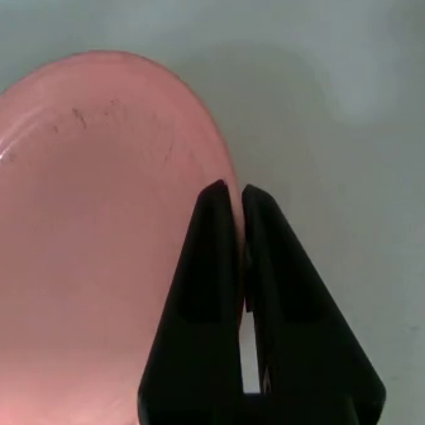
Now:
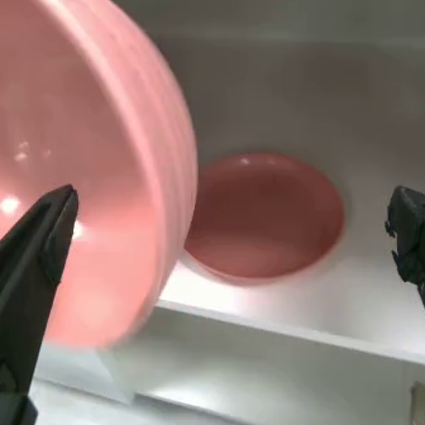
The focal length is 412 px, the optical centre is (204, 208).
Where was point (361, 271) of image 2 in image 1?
out of view
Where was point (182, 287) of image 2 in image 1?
out of view
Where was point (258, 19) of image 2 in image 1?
out of view
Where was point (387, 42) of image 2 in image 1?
out of view
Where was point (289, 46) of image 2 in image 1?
out of view
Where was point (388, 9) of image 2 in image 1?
out of view
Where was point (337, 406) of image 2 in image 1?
out of view
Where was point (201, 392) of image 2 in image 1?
out of view
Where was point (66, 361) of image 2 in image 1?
out of view
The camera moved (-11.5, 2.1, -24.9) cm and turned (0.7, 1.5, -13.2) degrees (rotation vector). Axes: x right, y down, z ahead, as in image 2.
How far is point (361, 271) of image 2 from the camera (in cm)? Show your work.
Match in image 1: out of view, so can't triangulate
Depth by eye ≈ 34.5 cm
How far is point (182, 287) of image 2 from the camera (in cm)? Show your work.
Match in image 1: out of view, so can't triangulate
Depth by eye ≈ 35.8 cm
